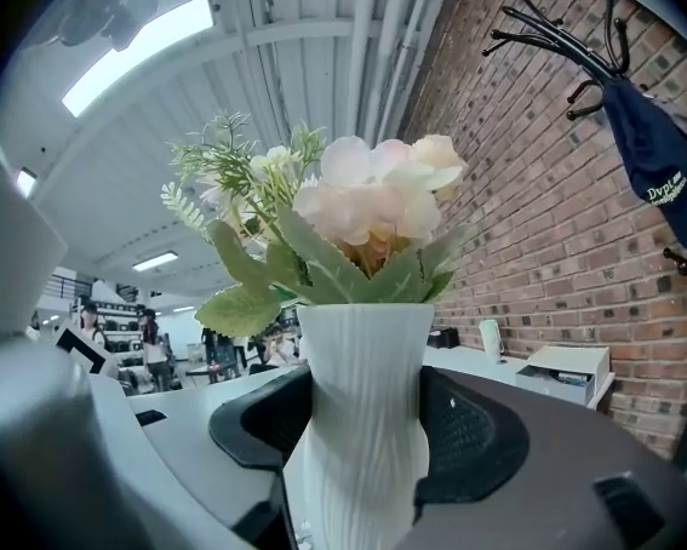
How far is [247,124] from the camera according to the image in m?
1.309

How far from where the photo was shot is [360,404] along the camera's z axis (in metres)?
0.069

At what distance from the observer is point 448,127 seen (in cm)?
74.8

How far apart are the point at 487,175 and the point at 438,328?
1.122 meters

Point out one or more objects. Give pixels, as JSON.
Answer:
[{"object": "vase", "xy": [359, 481]}]

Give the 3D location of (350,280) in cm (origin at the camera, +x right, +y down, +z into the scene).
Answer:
(0.3, 0.2, 7.9)

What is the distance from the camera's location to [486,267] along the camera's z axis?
742 millimetres

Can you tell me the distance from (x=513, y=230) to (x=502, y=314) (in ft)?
1.282

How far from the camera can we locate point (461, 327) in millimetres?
1009

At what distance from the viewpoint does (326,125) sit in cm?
151.6

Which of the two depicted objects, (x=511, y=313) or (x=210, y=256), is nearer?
(x=511, y=313)

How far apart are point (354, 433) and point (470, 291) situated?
3.537 feet

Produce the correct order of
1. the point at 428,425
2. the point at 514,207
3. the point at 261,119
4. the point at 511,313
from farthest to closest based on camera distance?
the point at 261,119
the point at 511,313
the point at 514,207
the point at 428,425

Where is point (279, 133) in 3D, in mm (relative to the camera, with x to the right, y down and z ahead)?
(-644, -1367, 1498)

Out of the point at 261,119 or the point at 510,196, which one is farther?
the point at 261,119

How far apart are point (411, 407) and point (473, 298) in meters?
1.056

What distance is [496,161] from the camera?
548mm

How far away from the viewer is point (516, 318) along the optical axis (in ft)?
1.915
